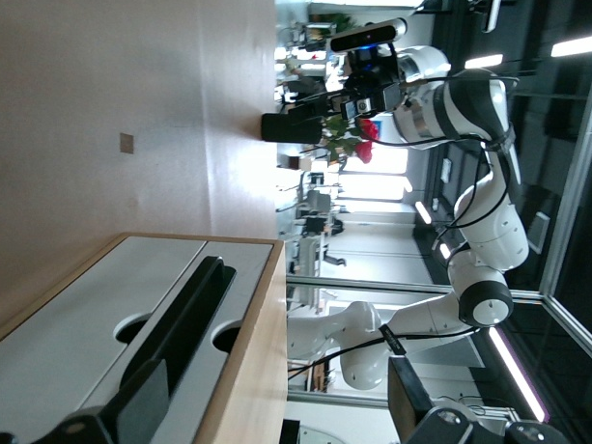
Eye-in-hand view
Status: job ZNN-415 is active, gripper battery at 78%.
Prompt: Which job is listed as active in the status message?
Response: The active job is ZNN-415.

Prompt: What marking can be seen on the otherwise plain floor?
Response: The floor has a small, darker brown square on it.

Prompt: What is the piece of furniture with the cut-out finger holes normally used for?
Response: It is normally used for storing things in its drawers.

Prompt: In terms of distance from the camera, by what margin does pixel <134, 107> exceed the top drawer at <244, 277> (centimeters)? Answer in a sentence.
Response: Pixel <134, 107> is 11 centimetres farther back.

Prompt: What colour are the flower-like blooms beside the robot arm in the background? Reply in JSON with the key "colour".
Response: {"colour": "red"}

